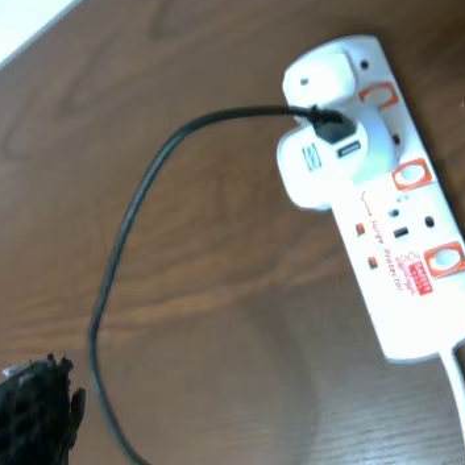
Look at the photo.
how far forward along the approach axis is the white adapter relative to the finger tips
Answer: 165 mm
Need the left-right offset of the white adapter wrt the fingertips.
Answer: right: 52 mm
